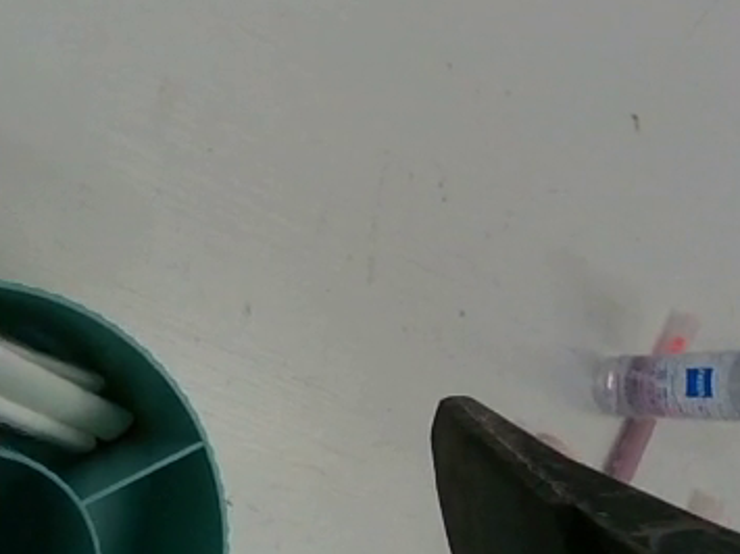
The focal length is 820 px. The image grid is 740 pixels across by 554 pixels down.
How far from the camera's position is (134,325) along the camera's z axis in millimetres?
317

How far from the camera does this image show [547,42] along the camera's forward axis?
45.4 cm

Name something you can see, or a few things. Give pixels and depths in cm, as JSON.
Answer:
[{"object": "cup", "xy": [180, 542], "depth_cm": 25.1}]

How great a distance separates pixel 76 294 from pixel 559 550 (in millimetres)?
252

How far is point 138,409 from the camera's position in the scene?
258mm

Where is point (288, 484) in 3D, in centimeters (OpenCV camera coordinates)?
(-3.5, 8.9, 34.5)

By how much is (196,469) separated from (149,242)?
0.389ft

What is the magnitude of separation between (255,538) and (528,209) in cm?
21.5

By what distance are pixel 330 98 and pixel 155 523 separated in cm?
20.6

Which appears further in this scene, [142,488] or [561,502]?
[142,488]

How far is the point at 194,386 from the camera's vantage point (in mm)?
328

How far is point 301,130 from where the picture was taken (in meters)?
0.37

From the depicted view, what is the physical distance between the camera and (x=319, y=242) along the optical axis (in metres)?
0.37

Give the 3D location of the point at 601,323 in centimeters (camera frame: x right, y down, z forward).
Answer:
(11.9, 2.5, 45.1)

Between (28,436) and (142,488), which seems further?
(142,488)

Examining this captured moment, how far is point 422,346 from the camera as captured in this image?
0.39 metres

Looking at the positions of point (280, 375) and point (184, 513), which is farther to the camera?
point (280, 375)

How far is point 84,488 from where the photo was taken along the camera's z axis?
0.724 feet
